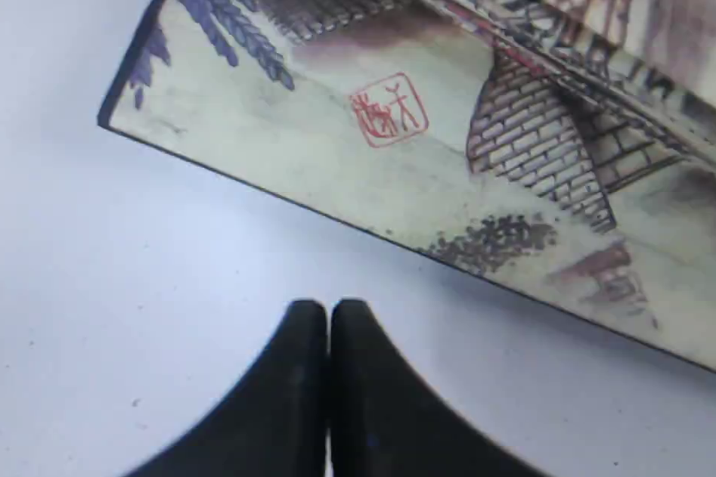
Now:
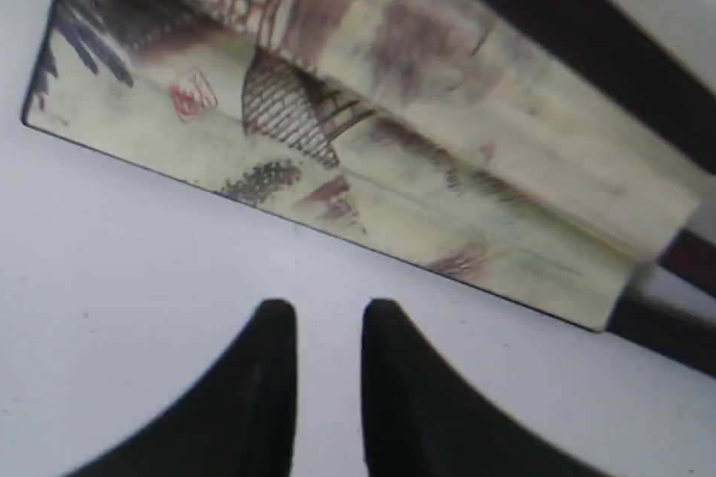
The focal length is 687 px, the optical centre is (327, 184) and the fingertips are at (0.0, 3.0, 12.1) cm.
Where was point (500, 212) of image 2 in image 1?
out of view
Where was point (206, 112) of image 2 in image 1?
[409, 136]
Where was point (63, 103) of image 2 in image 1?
[175, 103]
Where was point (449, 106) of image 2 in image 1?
out of view
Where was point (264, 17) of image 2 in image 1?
[611, 12]
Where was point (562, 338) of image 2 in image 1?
out of view
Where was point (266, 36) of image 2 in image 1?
[617, 39]
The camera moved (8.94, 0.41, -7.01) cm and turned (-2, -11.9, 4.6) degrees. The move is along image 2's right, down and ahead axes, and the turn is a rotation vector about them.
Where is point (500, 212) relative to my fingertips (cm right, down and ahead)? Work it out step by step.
Match in image 1: out of view, so can't triangulate
Depth by eye ~ 17.7 cm
Right of the camera = (x - centre x) * depth / focal length = (500 - 327) * 17.7 / 687 = 4.5 cm
Down from the camera = (y - centre y) * depth / focal length = (212 - 184) * 17.7 / 687 = 0.7 cm
Offset = (right, down, depth) - fingertips = (4.5, 0.7, 17.7) - (0.0, 3.0, 12.1) = (4.5, -2.3, 5.6) cm
Between the fingers? no
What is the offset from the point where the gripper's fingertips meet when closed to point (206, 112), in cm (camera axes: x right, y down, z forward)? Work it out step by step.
Match in image 1: (409, 136)
Lens distortion: small
Without the rotation = (409, 136) rotated by (2, 11.9, -4.6) degrees = (555, 96)
Parallax in x = 555 - 206 = 349 px
Pixels from centre = 555 - 327 = 228 px
Depth = (focal length * move right - pixels from centre * move ahead) / parallax = (687 * 8.94 - 228 * (-7.01)) / 349 = (6141.78 - (-1598.28)) / 349 = 7740.06 / 349 = 22.2 cm
Right of the camera = (x - centre x) * depth / focal length = (206 - 327) * 22.2 / 687 = -3.9 cm
Down from the camera = (y - centre y) * depth / focal length = (112 - 184) * 22.2 / 687 = -2.3 cm
Offset = (right, down, depth) - fingertips = (-3.9, -2.3, 22.2) - (0.0, 3.0, 12.1) = (-3.9, -5.3, 10.1) cm
Between the fingers? no
